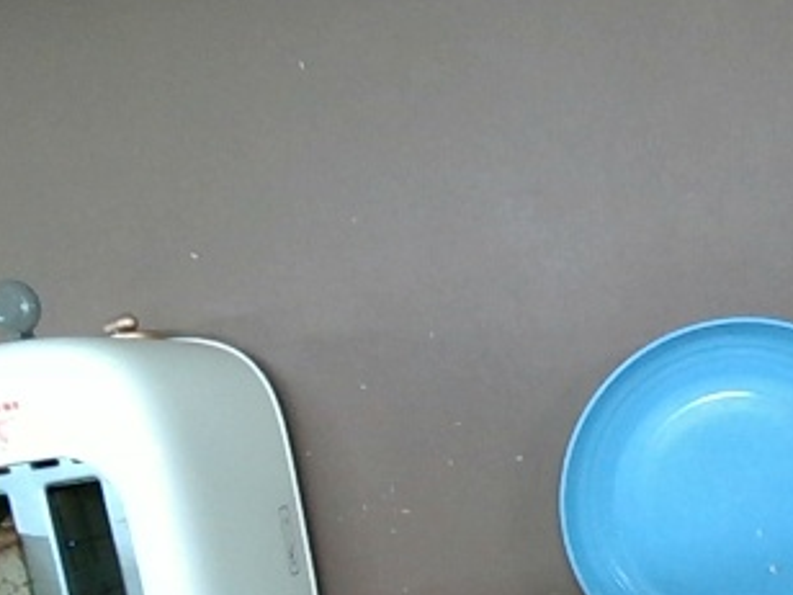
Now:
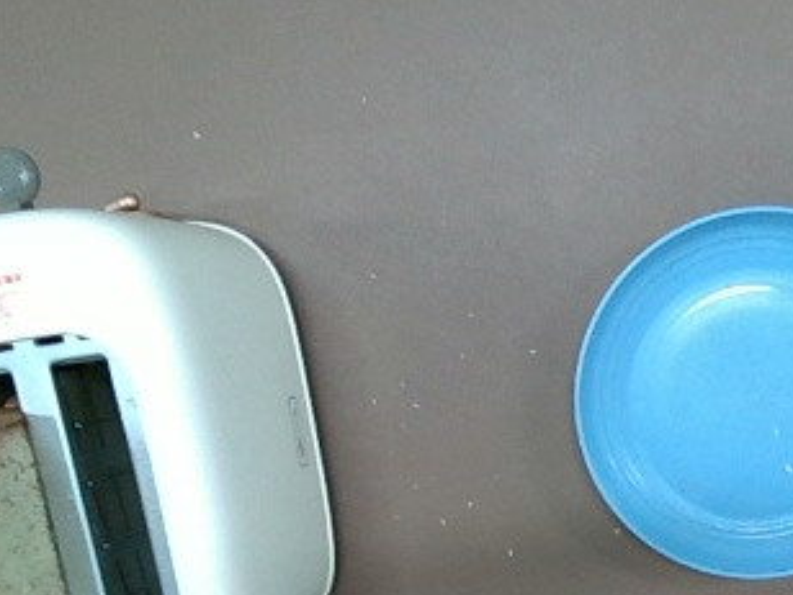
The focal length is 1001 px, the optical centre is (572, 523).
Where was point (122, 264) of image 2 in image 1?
[116, 389]
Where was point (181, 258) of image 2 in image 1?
[175, 381]
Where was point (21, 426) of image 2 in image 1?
[16, 546]
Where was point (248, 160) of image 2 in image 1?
[243, 279]
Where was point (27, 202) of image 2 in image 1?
[27, 331]
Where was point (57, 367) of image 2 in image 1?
[53, 488]
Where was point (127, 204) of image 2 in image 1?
[125, 325]
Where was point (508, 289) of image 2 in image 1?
[494, 398]
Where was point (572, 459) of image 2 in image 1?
[560, 562]
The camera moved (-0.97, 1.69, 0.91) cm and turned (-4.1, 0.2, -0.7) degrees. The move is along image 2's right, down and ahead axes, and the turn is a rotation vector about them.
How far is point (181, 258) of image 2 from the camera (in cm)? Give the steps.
In image 1: (175, 381)
Lens distortion: small
Corrected for the turn = (175, 381) rotated by (4.1, -0.2, 0.7) degrees = (168, 302)
Shift in y = 302 − 258 = 44 px
Pixels from centre = 302 − 523 = -221 px
Depth = (focal length × move down − pixels from centre × move ahead) ÷ shift = (1001 × 1.69 − (-221) × 0.91) ÷ 44 = (1691.69 − (-201.11)) ÷ 44 = 1892.8 ÷ 44 = 43.0 cm
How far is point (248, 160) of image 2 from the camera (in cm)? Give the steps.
In image 1: (243, 279)
Lens distortion: small
Corrected for the turn = (243, 279) rotated by (4.1, -0.2, 0.7) degrees = (236, 197)
Shift in y = 197 − 160 = 37 px
Pixels from centre = 197 − 523 = -326 px
Depth = (focal length × move down − pixels from centre × move ahead) ÷ shift = (1001 × 1.69 − (-326) × 0.91) ÷ 37 = (1691.69 − (-296.66)) ÷ 37 = 1988.35 ÷ 37 = 53.7 cm
